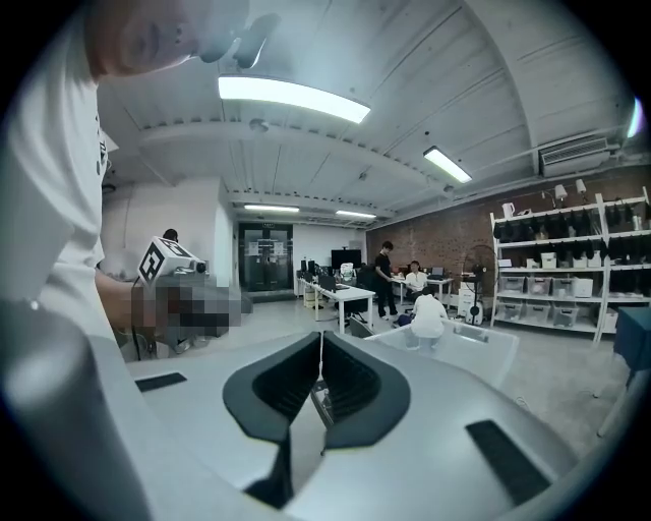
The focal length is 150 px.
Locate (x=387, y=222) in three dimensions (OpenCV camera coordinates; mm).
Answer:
(2187, -1267, 5066)

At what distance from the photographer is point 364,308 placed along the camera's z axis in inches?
99.53

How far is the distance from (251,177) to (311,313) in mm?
3349

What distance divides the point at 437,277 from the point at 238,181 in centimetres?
497.1

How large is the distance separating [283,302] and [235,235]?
264.9 cm

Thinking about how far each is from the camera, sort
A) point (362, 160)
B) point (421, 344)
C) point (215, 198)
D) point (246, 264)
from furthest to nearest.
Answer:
1. point (246, 264)
2. point (215, 198)
3. point (362, 160)
4. point (421, 344)

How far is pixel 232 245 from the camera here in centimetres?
395.1

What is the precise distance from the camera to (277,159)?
2186mm

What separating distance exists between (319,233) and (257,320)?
3362 millimetres

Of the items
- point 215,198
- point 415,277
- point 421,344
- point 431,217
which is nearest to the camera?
point 421,344

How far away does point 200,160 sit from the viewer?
1818 millimetres

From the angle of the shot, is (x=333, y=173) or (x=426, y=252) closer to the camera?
(x=333, y=173)

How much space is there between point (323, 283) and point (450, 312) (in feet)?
10.03

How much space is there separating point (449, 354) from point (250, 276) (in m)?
5.25

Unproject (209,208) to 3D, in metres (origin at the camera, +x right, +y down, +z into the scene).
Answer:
(-2.091, -0.912, 2.312)

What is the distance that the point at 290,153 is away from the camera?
2071mm

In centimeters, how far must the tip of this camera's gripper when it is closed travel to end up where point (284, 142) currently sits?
222.2

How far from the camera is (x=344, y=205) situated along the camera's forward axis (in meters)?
4.23

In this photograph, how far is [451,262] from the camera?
3223 millimetres

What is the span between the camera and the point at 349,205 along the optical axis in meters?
4.29

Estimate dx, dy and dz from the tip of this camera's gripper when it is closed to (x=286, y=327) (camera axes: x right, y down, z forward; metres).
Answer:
(-0.766, 1.337, 2.786)

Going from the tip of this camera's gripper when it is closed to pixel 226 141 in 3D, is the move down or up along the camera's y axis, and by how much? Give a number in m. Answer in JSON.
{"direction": "up", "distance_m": 1.675}

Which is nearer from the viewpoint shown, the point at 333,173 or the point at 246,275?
the point at 333,173

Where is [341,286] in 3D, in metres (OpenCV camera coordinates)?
(0.332, 0.559, 3.005)

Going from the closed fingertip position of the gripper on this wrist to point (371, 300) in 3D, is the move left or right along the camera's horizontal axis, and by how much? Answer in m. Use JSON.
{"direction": "right", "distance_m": 0.738}

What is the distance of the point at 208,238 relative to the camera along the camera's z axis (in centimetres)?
229.5

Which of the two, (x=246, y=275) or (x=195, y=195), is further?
(x=246, y=275)
